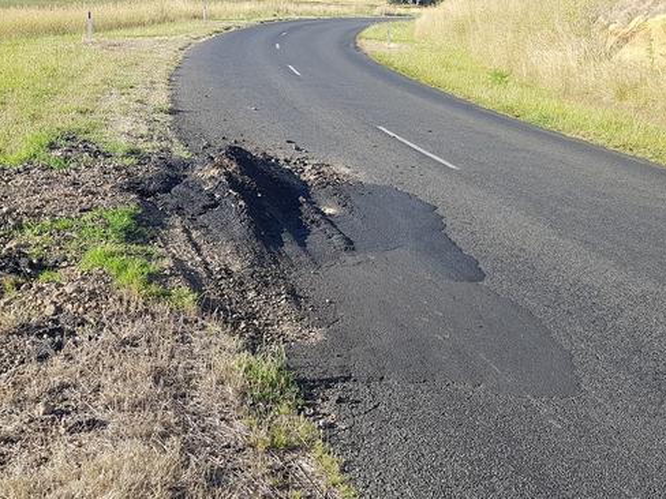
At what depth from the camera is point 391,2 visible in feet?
222

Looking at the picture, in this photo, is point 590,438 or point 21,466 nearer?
point 21,466

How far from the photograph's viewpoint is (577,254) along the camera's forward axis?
21.3 ft

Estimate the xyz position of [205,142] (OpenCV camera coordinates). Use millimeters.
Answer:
(-1750, -1469, 9756)

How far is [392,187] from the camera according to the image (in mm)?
8278

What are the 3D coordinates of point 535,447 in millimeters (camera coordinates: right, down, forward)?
(1043, 1022, 3670)

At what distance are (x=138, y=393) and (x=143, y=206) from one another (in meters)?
3.38

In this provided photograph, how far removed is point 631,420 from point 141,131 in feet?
26.5

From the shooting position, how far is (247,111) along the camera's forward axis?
12.6 m

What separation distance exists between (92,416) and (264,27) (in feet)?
108

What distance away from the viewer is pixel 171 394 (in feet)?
12.5

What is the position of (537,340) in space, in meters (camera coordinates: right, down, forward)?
(1.38, 0.62, 4.84)

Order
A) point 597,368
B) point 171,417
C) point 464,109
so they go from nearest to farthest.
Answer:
1. point 171,417
2. point 597,368
3. point 464,109

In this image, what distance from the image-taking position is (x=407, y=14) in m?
55.1

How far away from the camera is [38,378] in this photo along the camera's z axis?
3.79m

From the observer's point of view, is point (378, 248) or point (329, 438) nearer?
point (329, 438)

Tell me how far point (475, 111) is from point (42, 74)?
903 cm

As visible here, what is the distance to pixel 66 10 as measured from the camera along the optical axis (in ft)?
96.9

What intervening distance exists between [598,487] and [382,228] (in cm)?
385

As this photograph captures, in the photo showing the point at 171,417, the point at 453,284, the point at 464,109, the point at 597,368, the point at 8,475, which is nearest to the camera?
the point at 8,475

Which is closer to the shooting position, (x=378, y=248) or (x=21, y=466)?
(x=21, y=466)

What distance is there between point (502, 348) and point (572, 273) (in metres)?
1.66

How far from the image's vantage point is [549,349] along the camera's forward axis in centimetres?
472
